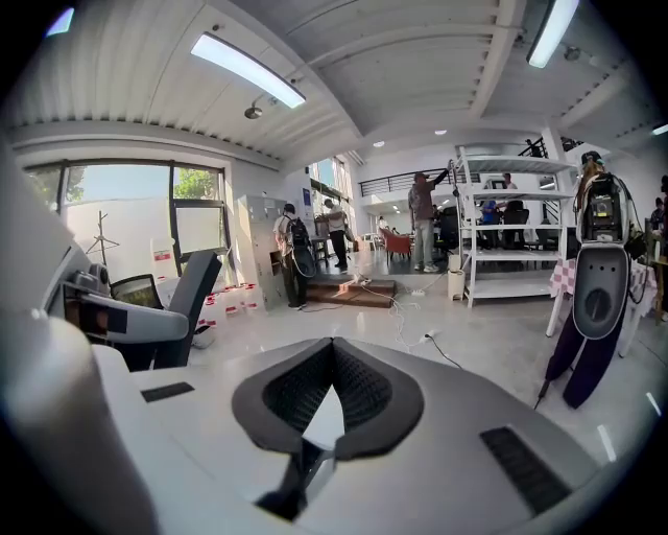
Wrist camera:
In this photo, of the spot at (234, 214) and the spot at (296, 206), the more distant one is the spot at (296, 206).
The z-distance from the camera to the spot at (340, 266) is 3.96 m.
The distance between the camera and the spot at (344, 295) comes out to 2.52 m.
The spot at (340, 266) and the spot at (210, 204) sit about 3.09 m from each other.
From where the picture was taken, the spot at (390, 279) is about 2.68 m away.
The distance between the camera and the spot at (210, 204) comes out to 2.21 m.
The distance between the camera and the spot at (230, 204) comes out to 2.34 m.
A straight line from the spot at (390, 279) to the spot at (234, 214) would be 2.89 m long.
